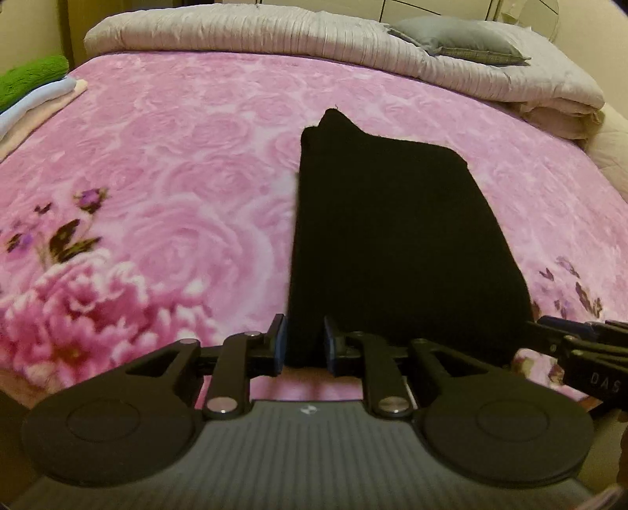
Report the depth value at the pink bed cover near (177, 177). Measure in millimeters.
Depth: 292 millimeters.

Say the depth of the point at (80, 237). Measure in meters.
Looks like 0.214 meters.

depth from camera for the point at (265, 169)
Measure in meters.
It's about 0.320 meters away.

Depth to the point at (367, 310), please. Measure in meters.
The point at (367, 310) sits about 0.172 meters away.

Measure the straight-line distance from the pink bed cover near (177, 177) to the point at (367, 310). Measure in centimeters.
Around 24.5 centimeters.

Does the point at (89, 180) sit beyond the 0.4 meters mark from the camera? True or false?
false

